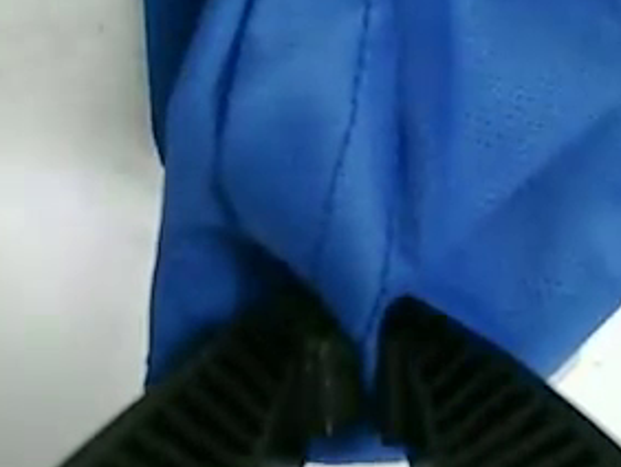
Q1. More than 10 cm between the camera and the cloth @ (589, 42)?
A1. yes

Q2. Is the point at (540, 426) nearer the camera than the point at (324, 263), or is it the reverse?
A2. the point at (540, 426)

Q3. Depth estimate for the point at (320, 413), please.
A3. about 12.4 cm

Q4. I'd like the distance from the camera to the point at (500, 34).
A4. about 15.8 cm

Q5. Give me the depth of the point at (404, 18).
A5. about 15.4 cm

